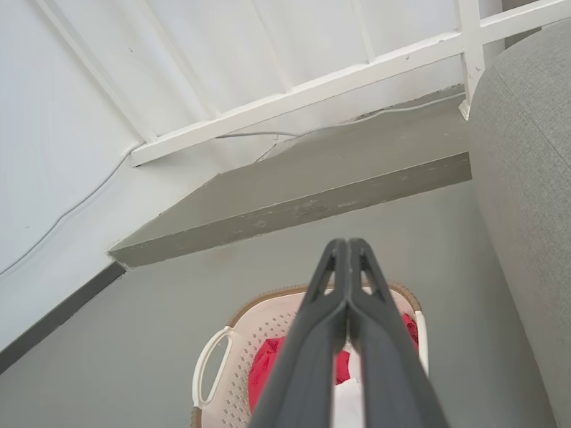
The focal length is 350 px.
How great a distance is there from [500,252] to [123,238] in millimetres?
948

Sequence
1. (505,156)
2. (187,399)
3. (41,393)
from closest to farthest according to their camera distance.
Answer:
1. (505,156)
2. (187,399)
3. (41,393)

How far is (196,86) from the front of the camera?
2.736 ft

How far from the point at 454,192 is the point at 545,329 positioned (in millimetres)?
478

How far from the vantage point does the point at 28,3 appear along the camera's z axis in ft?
2.54

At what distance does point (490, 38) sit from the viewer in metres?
0.65

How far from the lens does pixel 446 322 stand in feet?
1.65

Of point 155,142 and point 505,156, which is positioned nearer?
point 505,156

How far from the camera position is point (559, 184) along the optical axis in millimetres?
236

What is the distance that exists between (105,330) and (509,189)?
0.92m

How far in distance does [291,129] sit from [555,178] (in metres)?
0.89

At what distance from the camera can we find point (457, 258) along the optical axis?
57.7cm

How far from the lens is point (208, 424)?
0.43 metres

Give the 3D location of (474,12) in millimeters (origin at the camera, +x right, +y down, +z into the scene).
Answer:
(360, -387, 628)

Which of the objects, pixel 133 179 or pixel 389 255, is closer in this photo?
pixel 389 255

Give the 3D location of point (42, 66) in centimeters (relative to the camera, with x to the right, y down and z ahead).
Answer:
(-52.0, -31.8, 82.2)

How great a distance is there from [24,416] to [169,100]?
79.5 cm

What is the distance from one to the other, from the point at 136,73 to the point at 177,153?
219 mm

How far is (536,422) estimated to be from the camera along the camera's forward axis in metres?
0.36

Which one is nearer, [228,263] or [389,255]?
[389,255]

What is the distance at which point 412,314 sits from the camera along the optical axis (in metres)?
0.41

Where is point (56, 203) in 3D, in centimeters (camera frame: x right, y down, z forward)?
(-54.6, -2.4, 91.9)

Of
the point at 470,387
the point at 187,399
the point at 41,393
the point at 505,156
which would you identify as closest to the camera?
the point at 505,156
